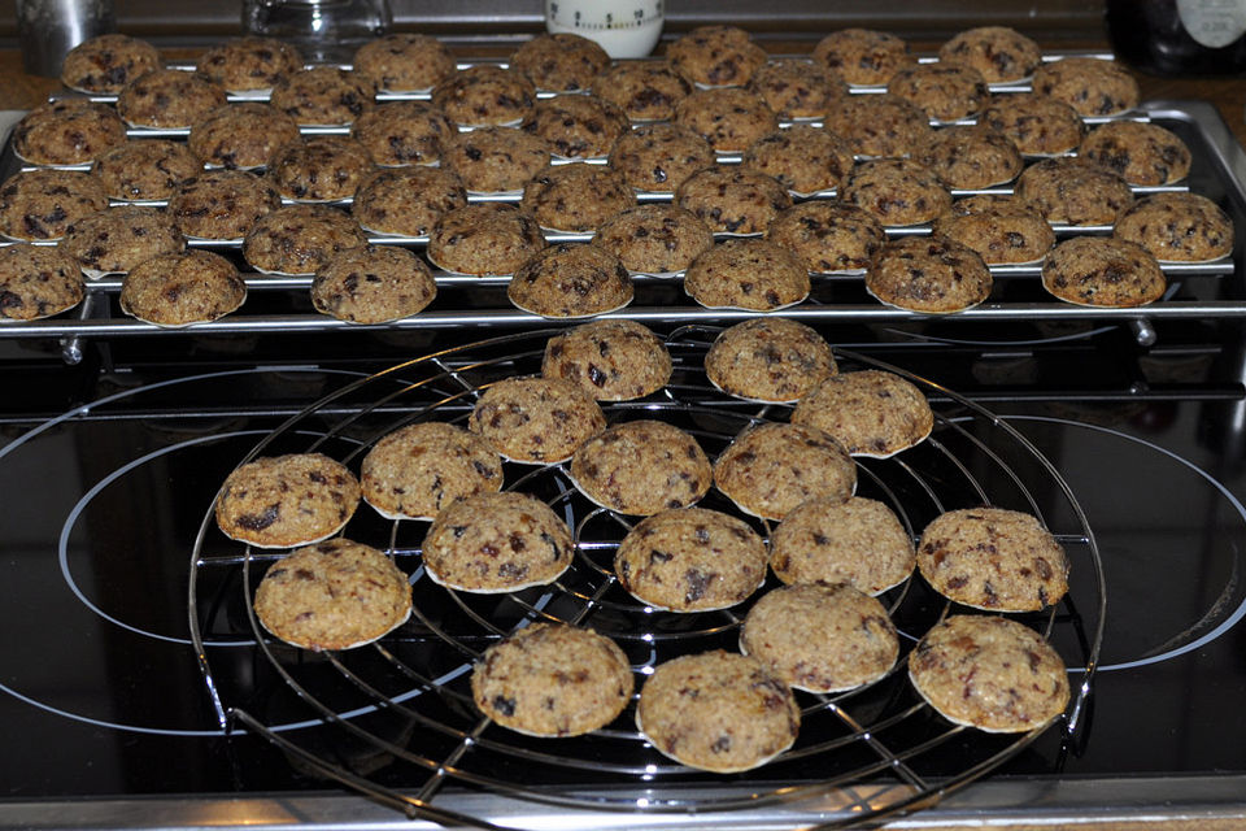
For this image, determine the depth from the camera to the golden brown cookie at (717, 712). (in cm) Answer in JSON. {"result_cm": 71.1}
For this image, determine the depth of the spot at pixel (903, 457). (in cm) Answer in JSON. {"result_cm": 88.2}
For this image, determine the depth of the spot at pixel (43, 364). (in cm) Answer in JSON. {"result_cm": 93.7}
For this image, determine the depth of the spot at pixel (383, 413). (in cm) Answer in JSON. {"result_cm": 90.5}
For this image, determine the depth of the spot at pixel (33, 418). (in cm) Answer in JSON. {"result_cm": 89.4}
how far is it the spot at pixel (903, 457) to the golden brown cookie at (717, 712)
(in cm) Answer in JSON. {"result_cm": 20.6}
